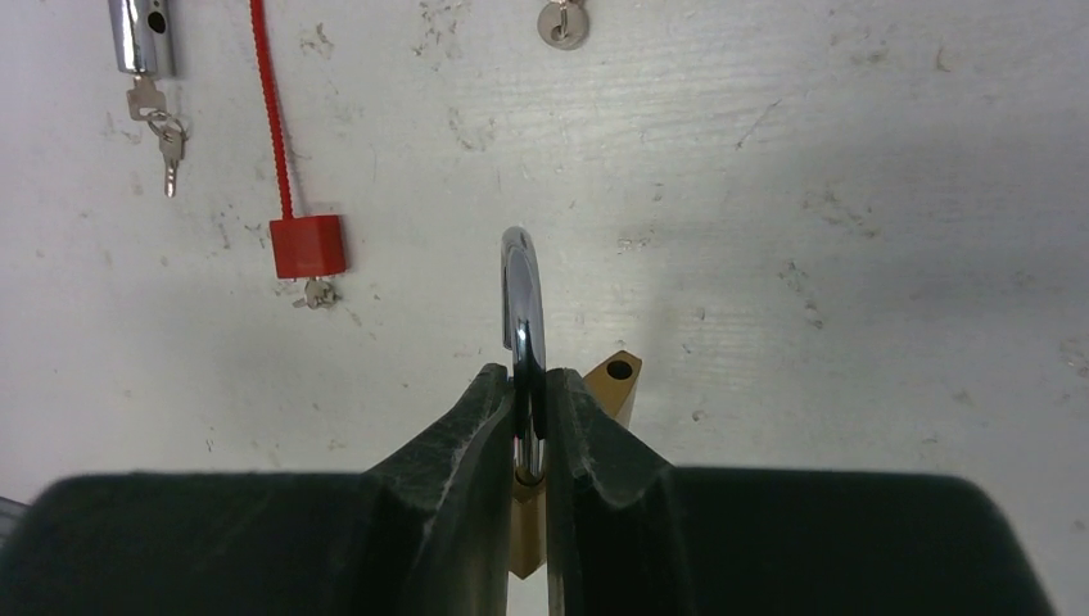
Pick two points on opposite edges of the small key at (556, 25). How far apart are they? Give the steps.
True size ≈ 2.0 cm
Edge pixels: (538, 25), (587, 25)
Size in pixels = 587 − 538 = 49 px
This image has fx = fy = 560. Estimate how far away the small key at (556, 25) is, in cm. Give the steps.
Depth = focal length × true size / size in pixels = 560 × 2.0 / 49 = 22.9 cm
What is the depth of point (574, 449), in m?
0.087
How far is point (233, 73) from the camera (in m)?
0.292
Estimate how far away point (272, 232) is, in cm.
28.5
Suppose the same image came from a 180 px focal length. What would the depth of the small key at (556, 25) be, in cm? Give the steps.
Depth = focal length × true size / size in pixels = 180 × 2.0 / 49 = 7.3 cm
